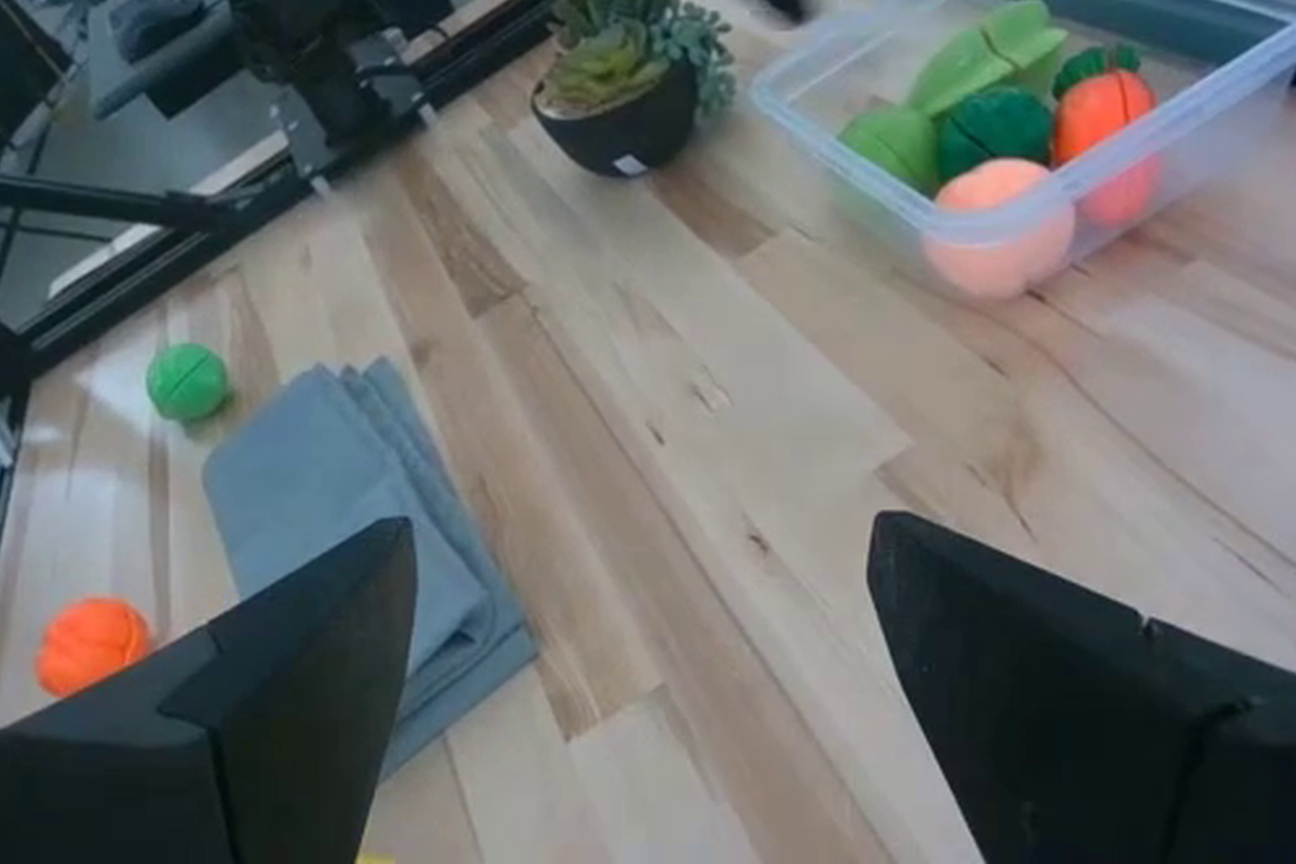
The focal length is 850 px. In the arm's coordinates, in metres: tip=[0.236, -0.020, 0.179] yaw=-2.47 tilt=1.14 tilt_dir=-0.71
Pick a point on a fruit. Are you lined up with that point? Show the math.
Fruit: pixel (998, 123)
Going straight down, the gripper lands: below the picture
Error right in the picture ≈ 0.124 m
Error up in the picture ≈ 0.265 m
Picture right, in the arm's axes = (cos(yaw), sin(yaw)) = (cos(-2.47), sin(-2.47)) = (-0.783, -0.622)
Picture up, in the arm's axes = (-sin(yaw), cos(yaw)) = (0.622, -0.783)
Move = error right · picture right + error up · picture up = 0.124 · (-0.783, -0.622) + 0.265 · (0.622, -0.783) = (0.068, -0.285) m
Goal = tip + move = (0.236, -0.020) + (0.068, -0.285) = (0.304, -0.305) m
Length of the move = √(0.068² + (-0.285)²) = 0.293 m
Lined up (within 0.02 m)? 0.293 ≥ 0.02, so no
